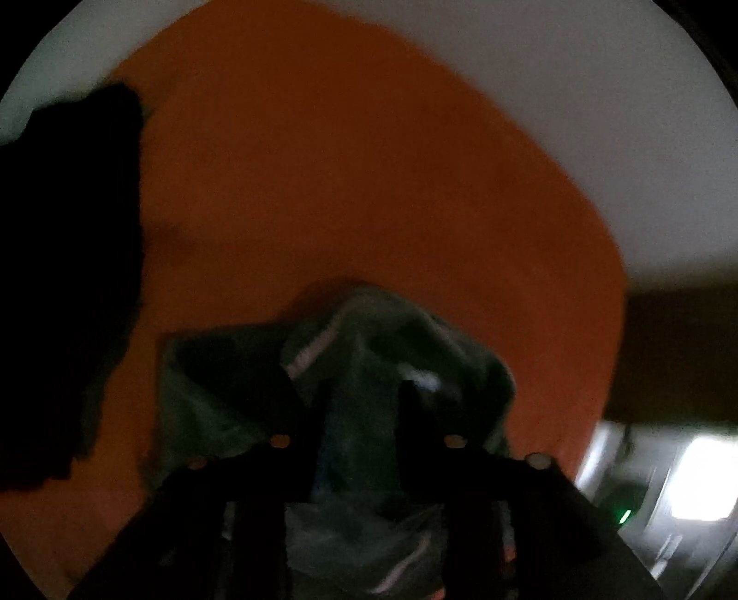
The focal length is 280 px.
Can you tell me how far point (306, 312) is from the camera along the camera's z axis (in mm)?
339

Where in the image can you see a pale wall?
(577, 116)

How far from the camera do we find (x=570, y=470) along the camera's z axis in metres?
0.558

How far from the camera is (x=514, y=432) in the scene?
18.08 inches

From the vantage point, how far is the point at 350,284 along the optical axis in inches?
14.23
